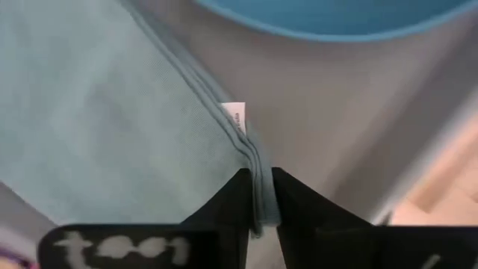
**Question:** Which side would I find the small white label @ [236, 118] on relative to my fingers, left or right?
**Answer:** left

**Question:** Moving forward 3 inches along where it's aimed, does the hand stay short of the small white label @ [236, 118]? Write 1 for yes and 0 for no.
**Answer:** 0

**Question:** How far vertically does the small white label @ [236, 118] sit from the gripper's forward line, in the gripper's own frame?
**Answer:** up 0.7 inches

